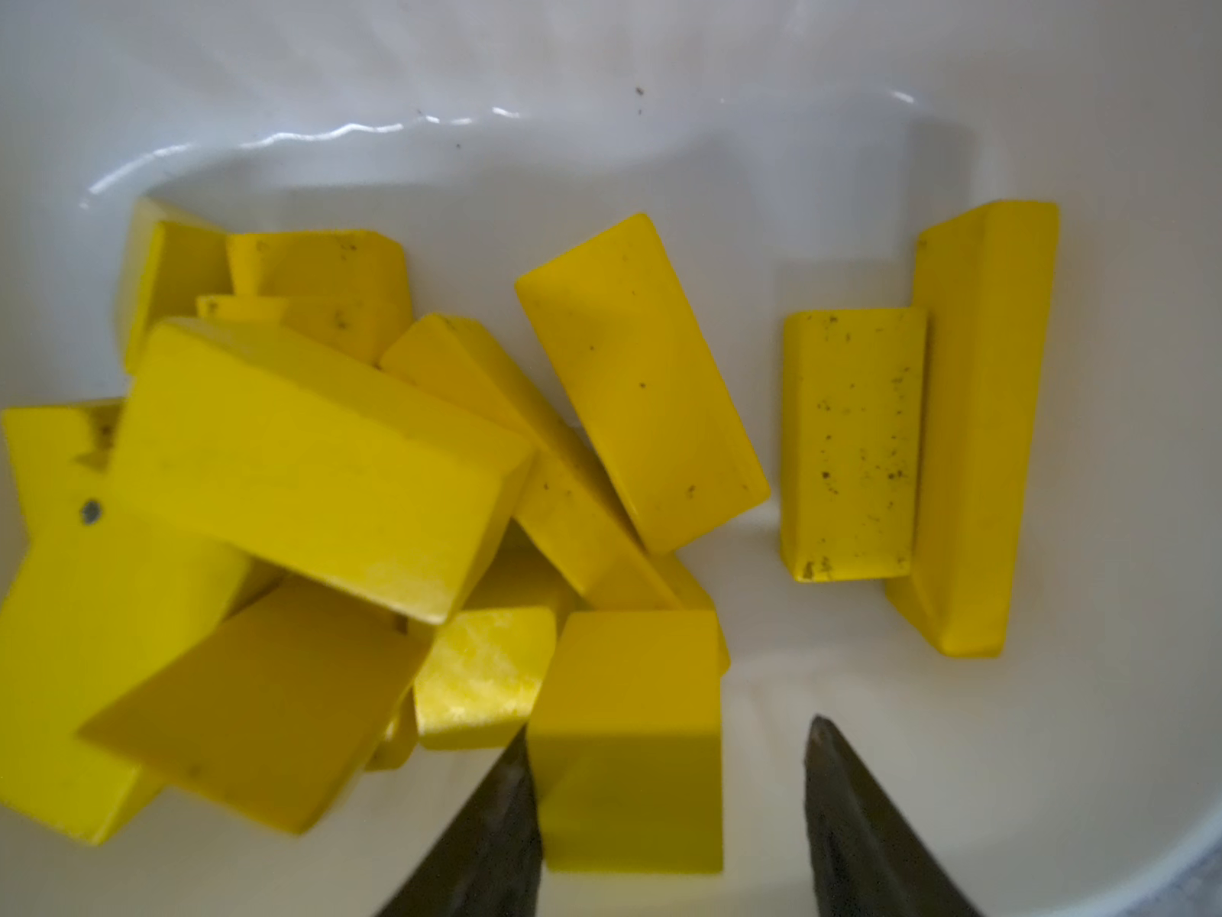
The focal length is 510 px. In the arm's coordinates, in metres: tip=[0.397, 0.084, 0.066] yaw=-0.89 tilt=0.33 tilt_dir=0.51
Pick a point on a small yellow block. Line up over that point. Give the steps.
Small yellow block: pixel (627, 737)
Going straight down, the gripper lands at: (682, 749)
Error right in the picture ≈ -0.009 m
Error up in the picture ≈ 0.014 m
Picture right, in the arm's axes = (cos(yaw), sin(yaw)) = (cos(-0.89), sin(-0.89)) = (0.629, -0.777)
Picture up, in the arm's axes = (-sin(yaw), cos(yaw)) = (0.777, 0.629)
Move = error right × picture right + error up × picture up = -0.009 × (0.629, -0.777) + 0.014 × (0.777, 0.629) = (0.005, 0.016) m
New position = tip + move = (0.397, 0.084) + (0.005, 0.016) = (0.402, 0.100) m
Length of the move = √(0.005² + 0.016²) = 0.017 m
Lined up before the move (within 0.02 m)? 0.017 < 0.02, so yes
